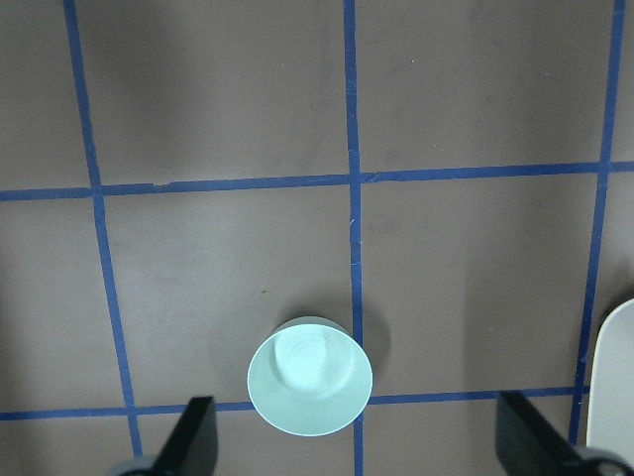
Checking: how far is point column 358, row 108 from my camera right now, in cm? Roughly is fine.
42 cm
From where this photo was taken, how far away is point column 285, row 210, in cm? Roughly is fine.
44 cm
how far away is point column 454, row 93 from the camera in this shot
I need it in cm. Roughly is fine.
42 cm
